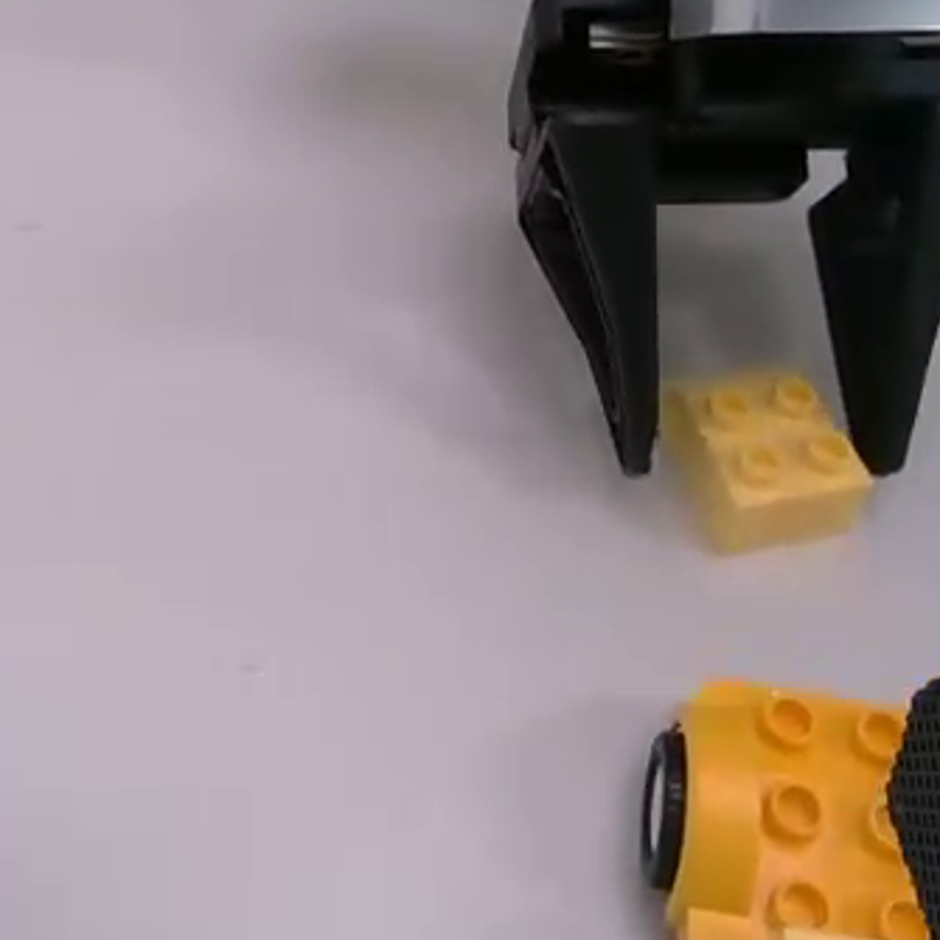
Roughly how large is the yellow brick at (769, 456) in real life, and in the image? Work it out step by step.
True span ≈ 3.7 cm
Edge pixels: (680, 471), (849, 443)
Span in the image = √((849 − 680)² + (471 − 443)²) = 171 px
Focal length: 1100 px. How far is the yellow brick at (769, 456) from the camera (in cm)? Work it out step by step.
Distance from the camera = focal length × true span ÷ span in the image = 1100 × 3.7 ÷ 171 = 23.8 cm
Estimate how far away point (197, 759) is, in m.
0.216
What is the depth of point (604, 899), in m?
0.197
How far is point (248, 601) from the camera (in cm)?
24.0
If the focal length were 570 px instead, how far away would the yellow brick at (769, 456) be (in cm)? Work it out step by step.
Distance from the camera = focal length × true span ÷ span in the image = 570 × 3.7 ÷ 171 = 12.3 cm
